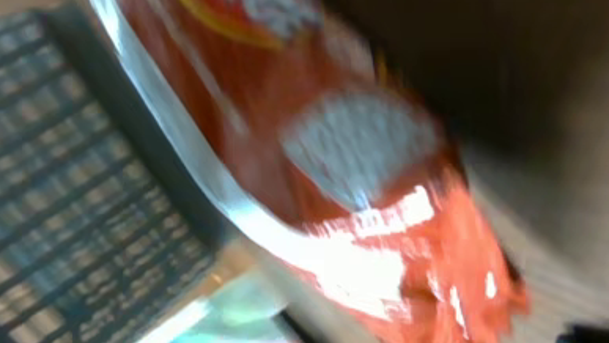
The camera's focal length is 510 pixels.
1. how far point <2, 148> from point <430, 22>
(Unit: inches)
Roughly 20.5 inches.
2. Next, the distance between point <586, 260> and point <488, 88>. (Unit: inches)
Roughly 1.1 inches.
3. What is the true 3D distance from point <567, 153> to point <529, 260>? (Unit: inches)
Roughly 1.1 inches.
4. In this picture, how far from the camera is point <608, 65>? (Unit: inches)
Roughly 1.9 inches.
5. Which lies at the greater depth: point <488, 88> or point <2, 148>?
Point <2, 148>.
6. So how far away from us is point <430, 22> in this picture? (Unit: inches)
Roughly 2.7 inches.
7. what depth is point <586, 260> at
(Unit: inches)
Roughly 2.7 inches.
